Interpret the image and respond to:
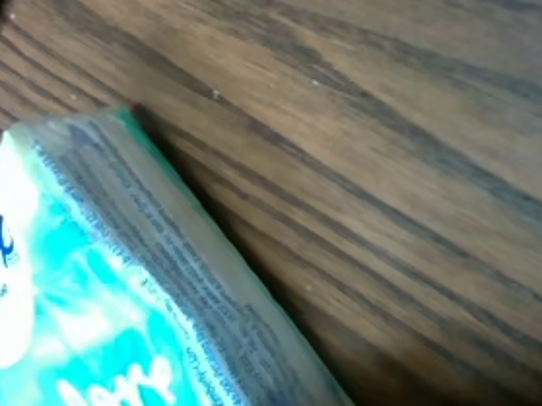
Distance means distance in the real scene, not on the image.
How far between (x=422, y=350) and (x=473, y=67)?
0.04 meters

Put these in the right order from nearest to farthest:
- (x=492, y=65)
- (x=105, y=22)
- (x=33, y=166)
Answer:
(x=492, y=65), (x=33, y=166), (x=105, y=22)

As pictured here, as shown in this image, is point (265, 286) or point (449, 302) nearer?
point (449, 302)

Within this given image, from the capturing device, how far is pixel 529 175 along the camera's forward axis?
0.07 meters

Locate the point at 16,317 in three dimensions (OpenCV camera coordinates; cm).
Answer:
(-4.1, 1.9, 10.3)

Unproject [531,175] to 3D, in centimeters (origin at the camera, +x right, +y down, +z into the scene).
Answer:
(3.0, -0.3, 7.2)

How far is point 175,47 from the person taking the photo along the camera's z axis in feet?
0.35

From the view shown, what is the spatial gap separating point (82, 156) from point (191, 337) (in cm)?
3.3

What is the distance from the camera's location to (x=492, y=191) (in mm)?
76

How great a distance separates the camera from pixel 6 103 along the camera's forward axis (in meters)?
0.14

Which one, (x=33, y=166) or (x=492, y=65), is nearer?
(x=492, y=65)

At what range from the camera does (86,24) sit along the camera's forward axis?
0.12 metres

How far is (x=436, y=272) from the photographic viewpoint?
0.271 ft

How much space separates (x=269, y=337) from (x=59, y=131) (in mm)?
45

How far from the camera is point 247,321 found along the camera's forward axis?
3.61 inches

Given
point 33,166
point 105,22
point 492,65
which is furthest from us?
point 105,22

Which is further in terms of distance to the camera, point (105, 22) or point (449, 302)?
point (105, 22)

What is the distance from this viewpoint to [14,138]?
0.10 meters

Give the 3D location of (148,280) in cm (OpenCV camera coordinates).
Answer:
(-1.7, 1.1, 8.8)

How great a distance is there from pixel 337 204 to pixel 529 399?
0.04m

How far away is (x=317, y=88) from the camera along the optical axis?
0.09 metres

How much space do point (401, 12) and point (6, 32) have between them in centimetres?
9.1

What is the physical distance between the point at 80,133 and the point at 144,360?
37 millimetres
